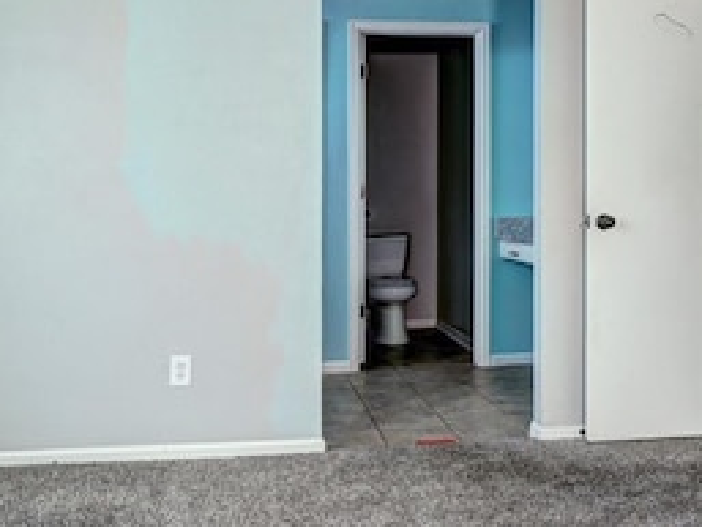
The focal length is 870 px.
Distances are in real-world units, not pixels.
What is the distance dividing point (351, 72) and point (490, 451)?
7.83 ft

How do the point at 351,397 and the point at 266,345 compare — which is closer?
the point at 266,345

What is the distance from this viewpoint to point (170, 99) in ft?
10.8

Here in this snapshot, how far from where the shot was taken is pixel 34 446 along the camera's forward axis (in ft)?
11.0

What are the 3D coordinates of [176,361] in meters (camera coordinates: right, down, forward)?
(-0.67, 0.37, 3.39)

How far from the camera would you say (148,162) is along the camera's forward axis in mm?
3319

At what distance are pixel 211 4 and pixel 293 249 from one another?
999mm

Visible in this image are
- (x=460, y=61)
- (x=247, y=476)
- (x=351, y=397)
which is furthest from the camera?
(x=460, y=61)

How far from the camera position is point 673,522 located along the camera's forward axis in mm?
2674

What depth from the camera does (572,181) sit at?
354 cm

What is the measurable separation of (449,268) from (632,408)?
2.85 m

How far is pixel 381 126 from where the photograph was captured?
6.74 meters

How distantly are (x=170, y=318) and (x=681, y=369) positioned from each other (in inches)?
81.4

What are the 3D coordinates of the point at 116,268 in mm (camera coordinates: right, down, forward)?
(-890, 14, 3334)

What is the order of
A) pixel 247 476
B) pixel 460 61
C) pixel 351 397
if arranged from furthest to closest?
1. pixel 460 61
2. pixel 351 397
3. pixel 247 476

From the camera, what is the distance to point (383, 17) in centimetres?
485

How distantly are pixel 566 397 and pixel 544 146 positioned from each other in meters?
1.04

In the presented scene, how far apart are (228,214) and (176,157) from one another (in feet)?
0.97

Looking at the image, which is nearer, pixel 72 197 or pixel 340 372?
pixel 72 197

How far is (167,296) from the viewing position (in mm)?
3366

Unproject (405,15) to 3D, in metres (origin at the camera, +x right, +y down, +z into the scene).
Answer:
(0.32, -1.43, 4.87)

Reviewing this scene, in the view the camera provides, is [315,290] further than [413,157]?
No

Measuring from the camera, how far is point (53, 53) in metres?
3.24
